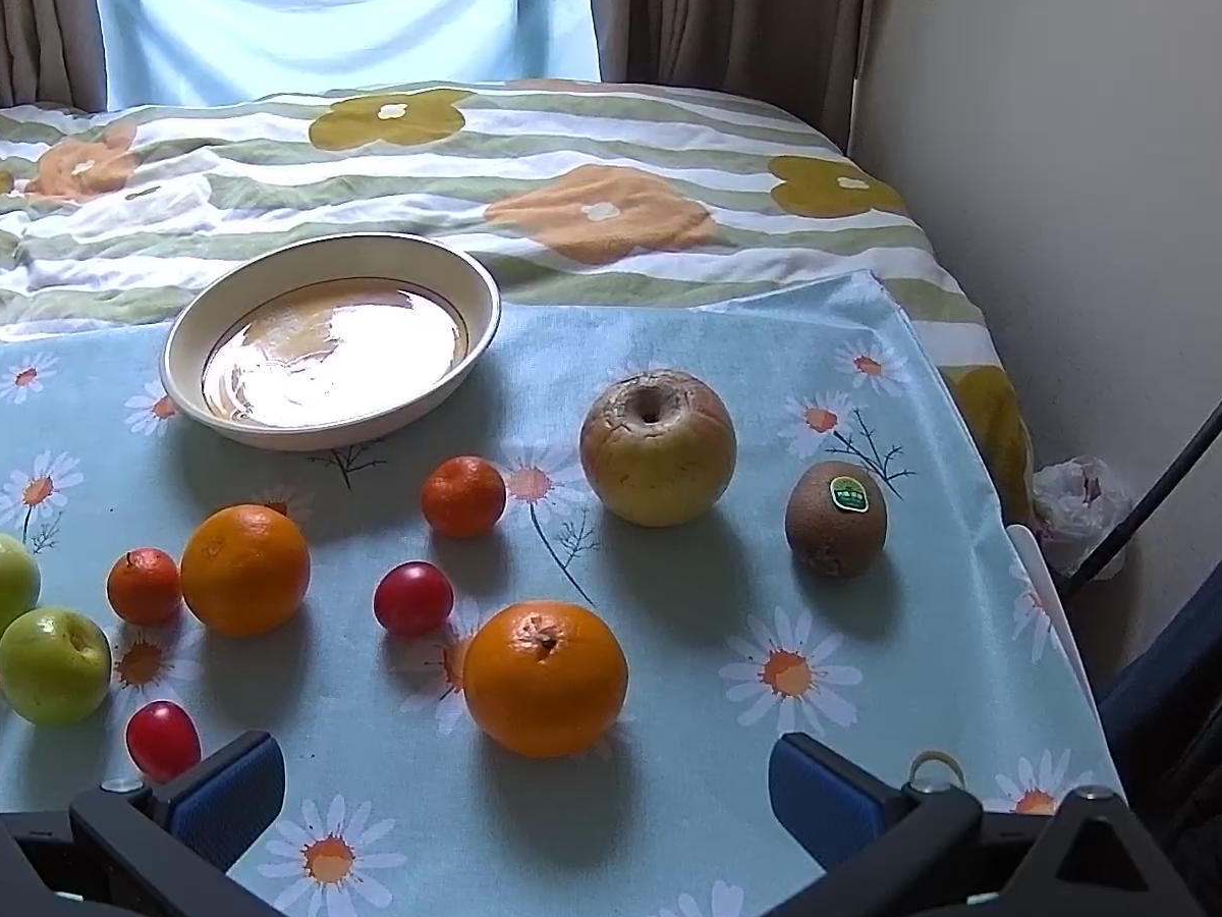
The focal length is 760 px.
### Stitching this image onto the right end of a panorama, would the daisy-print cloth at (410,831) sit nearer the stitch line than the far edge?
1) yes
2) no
1

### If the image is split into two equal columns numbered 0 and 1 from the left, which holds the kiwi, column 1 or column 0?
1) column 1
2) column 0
1

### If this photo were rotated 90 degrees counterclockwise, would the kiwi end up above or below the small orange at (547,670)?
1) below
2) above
2

